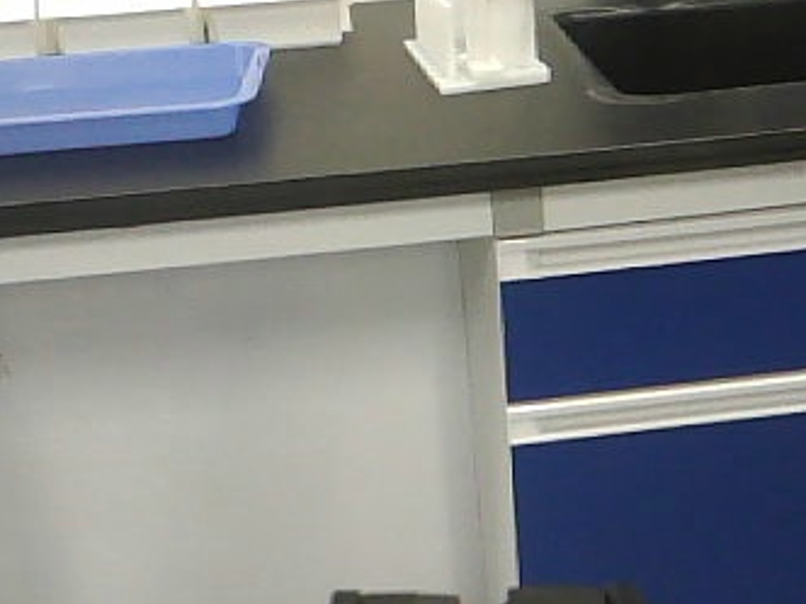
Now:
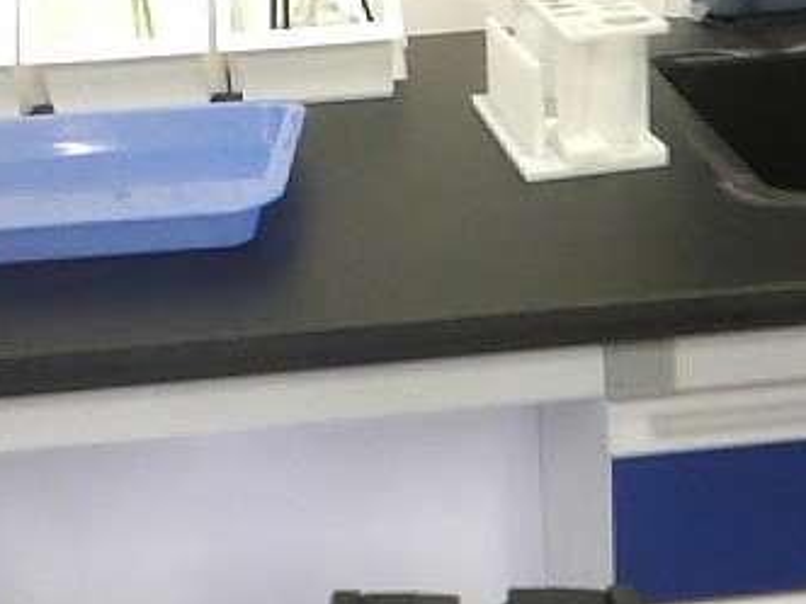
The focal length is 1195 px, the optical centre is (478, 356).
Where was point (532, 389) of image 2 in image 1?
[440, 229]
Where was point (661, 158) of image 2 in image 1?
[544, 77]
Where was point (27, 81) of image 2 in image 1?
[42, 33]
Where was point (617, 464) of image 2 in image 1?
[504, 288]
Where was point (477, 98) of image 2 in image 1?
[407, 42]
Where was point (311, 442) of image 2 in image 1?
[279, 328]
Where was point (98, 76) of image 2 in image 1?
[100, 28]
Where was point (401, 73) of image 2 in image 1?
[348, 26]
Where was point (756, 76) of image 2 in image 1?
[637, 28]
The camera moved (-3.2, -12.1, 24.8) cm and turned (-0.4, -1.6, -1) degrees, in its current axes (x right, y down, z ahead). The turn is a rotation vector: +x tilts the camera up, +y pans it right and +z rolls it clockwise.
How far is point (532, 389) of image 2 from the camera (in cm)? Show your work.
Same point in image 1: (440, 229)
Lens distortion: small
With the camera's turn undone = (440, 229) rotated by (0.4, 1.6, 1) degrees = (476, 220)
Shift in y = 220 - 389 = -169 px
Pixels from centre = 220 - 356 = -136 px
Depth = (focal length * move down - pixels from centre * move ahead) / shift = (1195 * (-12.1) - (-136) * 24.8) / (-169) = (-14459.5 - (-3372.8)) / (-169) = -11086.7 / (-169) = 65.6 cm
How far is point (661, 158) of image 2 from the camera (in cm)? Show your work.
Same point in image 1: (544, 77)
Lens distortion: small
With the camera's turn undone = (544, 77) rotated by (0.4, 1.6, 1) degrees = (583, 69)
Shift in y = 69 - 158 = -89 px
Pixels from centre = 69 - 356 = -287 px
Depth = (focal length * move down - pixels from centre * move ahead) / shift = (1195 * (-12.1) - (-287) * 24.8) / (-89) = (-14459.5 - (-7117.6)) / (-89) = -7341.9 / (-89) = 82.5 cm
